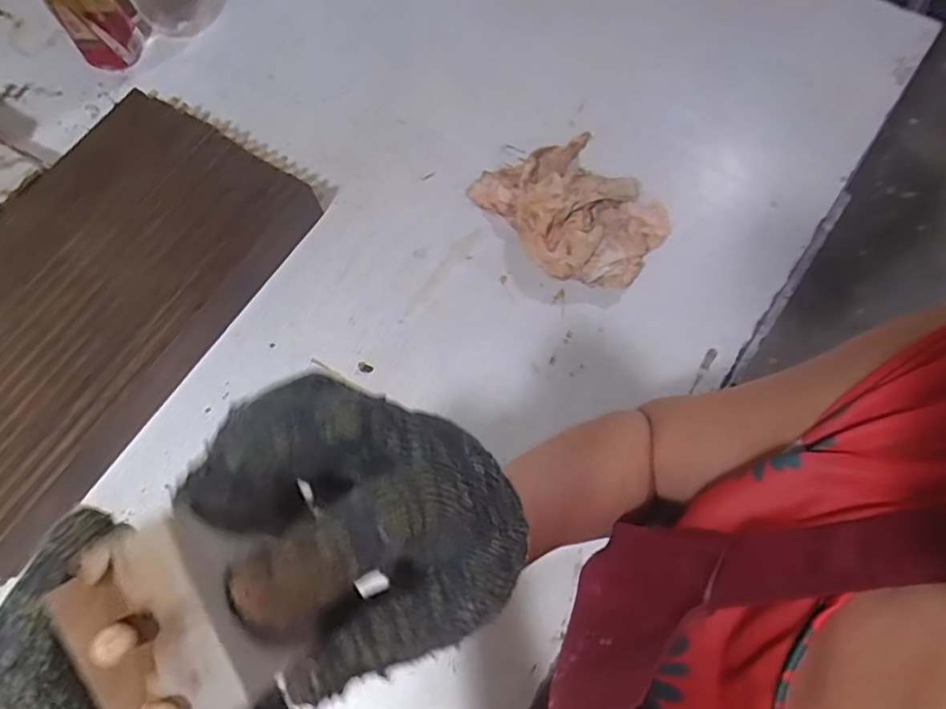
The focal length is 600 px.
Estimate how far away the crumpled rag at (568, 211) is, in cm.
64.1
